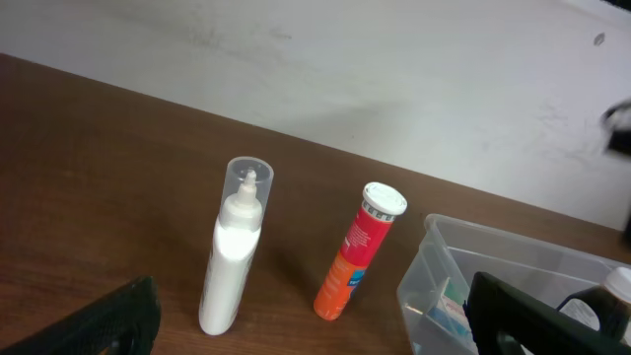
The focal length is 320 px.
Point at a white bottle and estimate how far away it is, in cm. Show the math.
Location: (250, 173)
Endpoints: (213, 242), (254, 251)
Size in the image = √((254 - 213)² + (251 - 242)²) = 42 px
True size ≈ 2.6 cm
Depth = focal length · true size / size in the image = 320 · 2.6 / 42 = 19.8 cm
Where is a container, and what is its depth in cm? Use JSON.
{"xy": [465, 248], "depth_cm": 32.7}
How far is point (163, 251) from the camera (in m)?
0.301
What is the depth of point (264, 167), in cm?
21.2
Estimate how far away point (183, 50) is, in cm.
53.9
